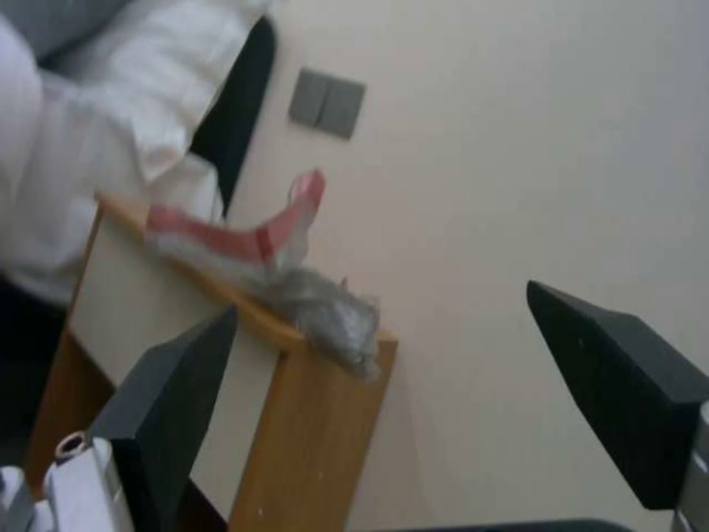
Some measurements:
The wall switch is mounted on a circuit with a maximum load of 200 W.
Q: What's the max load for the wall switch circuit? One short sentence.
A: The maximum load is 200 W.
Q: Between the bag near column 296, row 274 and the point at column 71, row 375, which is further from where the shot was taken?
A: point at column 71, row 375
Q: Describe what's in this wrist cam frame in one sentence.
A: A tilted view between two dark gripper fingers shows a wooden cabinet with crumpled plastic and a red-and-white item on top, next to a pale wall with a grey double switch and some white fabric.
Q: In this picture, how far from the camera is the point at column 659, row 218? Answer in centimetres.
A: 50.9
Q: What's the 3D distance the bag near column 296, row 274 to the point at column 583, row 124? Answer in centimetres.
A: 49.7
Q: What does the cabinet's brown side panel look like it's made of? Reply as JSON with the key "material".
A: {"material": "wood"}
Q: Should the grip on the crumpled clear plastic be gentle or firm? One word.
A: Gentle
